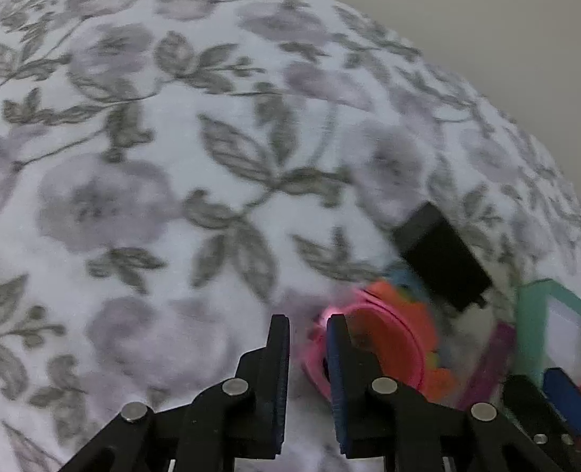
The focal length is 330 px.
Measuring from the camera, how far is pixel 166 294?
0.139 meters

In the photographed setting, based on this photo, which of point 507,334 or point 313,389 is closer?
point 313,389

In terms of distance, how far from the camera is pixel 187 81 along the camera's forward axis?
7.18 inches

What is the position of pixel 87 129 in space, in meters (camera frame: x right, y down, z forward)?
(-0.115, -0.060, 0.152)

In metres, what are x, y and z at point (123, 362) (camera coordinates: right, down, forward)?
(-0.074, 0.055, 0.122)

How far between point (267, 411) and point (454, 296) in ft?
0.407

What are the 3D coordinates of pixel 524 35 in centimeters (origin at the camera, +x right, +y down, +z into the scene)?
(24.7, -21.7, 23.2)

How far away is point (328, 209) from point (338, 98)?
0.090 meters

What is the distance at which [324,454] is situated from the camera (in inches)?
5.20

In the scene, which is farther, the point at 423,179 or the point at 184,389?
the point at 423,179

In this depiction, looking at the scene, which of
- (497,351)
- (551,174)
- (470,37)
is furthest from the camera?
(551,174)

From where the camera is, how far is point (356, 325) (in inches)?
5.67

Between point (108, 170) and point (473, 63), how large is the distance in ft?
1.192

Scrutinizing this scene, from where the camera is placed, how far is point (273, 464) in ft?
0.408

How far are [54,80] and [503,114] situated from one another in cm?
41.8

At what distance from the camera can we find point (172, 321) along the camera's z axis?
0.136m

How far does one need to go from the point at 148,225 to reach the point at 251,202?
54mm

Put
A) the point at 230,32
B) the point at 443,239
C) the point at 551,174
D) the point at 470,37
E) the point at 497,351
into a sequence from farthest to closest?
the point at 551,174 → the point at 470,37 → the point at 230,32 → the point at 497,351 → the point at 443,239

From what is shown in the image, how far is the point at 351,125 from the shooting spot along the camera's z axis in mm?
198

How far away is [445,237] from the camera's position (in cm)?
14.7

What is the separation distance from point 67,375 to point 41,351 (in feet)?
0.055

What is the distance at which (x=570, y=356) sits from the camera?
8.05 inches

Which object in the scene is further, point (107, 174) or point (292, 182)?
point (292, 182)
